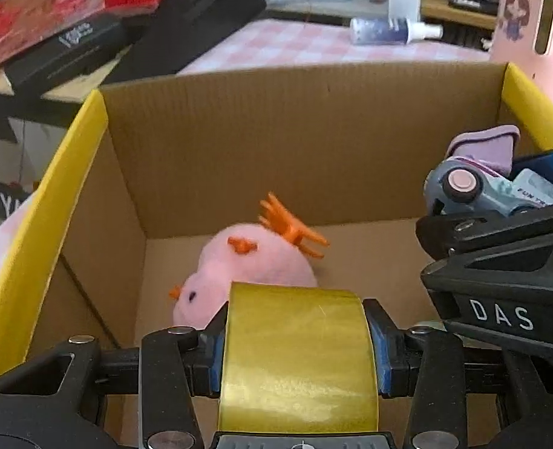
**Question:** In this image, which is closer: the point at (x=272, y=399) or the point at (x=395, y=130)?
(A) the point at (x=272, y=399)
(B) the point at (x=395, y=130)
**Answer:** A

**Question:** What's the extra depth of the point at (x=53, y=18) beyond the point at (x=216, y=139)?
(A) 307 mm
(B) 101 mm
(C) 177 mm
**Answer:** A

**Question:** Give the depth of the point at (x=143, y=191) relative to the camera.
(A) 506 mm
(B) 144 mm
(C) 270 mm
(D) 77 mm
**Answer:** C

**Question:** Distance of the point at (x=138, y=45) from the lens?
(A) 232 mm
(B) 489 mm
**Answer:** B

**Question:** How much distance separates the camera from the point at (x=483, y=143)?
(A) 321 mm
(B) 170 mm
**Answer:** B

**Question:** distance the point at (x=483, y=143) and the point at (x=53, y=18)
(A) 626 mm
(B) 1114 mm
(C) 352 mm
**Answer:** A

